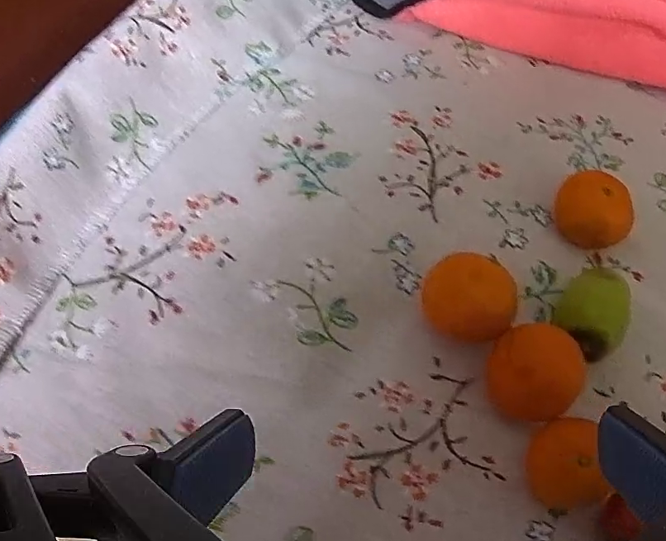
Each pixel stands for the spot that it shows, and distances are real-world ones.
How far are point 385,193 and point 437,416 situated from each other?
3.61 inches

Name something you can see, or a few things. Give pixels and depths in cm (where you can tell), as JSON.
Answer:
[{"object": "pink towel", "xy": [618, 29], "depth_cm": 28.1}, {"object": "tomato", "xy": [618, 516]}]

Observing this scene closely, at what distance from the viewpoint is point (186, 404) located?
20.1 cm

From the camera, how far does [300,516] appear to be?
0.182 metres

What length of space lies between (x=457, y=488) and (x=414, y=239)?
0.094 metres

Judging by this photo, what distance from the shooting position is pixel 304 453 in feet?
0.632

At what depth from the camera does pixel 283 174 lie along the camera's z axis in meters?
0.250

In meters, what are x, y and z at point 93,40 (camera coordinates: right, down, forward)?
(-0.111, -0.102, 0.252)

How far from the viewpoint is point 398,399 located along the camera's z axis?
0.663 feet

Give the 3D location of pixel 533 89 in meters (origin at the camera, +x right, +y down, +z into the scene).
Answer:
(0.098, -0.091, 0.287)

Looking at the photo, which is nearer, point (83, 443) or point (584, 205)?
point (83, 443)

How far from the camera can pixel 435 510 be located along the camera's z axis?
0.601ft

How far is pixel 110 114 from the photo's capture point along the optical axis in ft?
0.803

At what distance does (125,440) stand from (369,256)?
0.110m

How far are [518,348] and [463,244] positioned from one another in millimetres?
59

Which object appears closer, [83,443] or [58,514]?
[58,514]

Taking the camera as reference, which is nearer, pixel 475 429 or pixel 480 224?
pixel 475 429

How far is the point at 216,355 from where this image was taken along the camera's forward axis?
20.9cm
